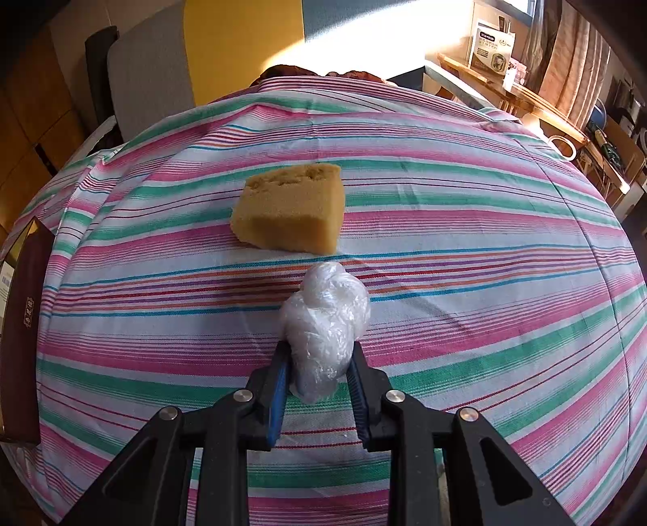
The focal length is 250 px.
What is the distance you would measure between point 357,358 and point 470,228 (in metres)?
0.146

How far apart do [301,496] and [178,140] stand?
14.14 inches

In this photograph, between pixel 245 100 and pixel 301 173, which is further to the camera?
pixel 245 100

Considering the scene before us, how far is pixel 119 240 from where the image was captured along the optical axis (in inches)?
6.86

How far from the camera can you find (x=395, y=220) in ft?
0.570

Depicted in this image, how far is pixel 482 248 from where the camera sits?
0.160 meters

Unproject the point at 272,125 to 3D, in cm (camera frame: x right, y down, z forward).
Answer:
(-5.3, -18.3, 24.4)

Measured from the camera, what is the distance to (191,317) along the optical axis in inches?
5.58

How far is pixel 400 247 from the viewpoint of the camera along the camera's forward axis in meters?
0.162

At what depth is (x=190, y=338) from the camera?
0.135 meters

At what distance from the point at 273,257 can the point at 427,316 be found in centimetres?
10.5

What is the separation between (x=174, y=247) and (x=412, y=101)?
378 mm

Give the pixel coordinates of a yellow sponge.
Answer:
[291,211]

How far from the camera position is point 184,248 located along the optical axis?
6.57 inches

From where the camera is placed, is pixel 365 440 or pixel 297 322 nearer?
pixel 365 440

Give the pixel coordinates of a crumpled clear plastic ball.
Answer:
(326,323)

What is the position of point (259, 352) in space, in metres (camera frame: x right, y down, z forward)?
(-0.032, 0.038, 0.131)

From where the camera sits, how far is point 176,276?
155 mm
